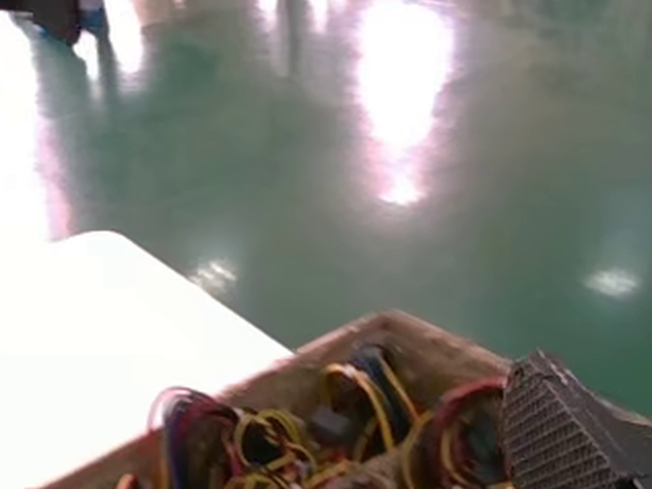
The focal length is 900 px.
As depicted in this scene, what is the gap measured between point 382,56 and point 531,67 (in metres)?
0.62

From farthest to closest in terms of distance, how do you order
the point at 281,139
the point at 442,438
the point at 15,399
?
1. the point at 281,139
2. the point at 15,399
3. the point at 442,438

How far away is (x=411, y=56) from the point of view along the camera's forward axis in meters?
4.10

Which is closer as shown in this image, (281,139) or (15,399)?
(15,399)

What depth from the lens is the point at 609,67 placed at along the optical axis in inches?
150.74

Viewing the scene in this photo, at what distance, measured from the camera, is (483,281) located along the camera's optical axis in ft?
8.23

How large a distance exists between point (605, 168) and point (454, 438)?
2719 mm

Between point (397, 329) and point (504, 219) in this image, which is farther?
point (504, 219)

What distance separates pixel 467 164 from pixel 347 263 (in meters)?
0.73

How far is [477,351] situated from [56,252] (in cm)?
83.2

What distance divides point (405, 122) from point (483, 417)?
304.1 centimetres

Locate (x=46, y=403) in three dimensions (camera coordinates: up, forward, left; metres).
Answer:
(-0.164, 0.893, 0.289)

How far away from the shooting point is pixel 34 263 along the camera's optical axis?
117.6 centimetres

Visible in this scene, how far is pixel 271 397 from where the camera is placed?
0.50 metres

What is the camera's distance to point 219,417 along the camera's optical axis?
45.9 cm

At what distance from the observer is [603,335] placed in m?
2.29

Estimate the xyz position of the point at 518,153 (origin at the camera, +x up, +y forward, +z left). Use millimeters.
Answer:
(290, 3182, -615)

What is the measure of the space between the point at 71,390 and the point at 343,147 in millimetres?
2468

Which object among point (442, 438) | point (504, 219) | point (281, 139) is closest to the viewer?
point (442, 438)

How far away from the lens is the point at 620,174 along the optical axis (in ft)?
9.91

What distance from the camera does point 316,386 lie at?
0.51 metres

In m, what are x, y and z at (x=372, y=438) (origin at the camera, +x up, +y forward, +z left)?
(-0.105, 0.492, -0.024)
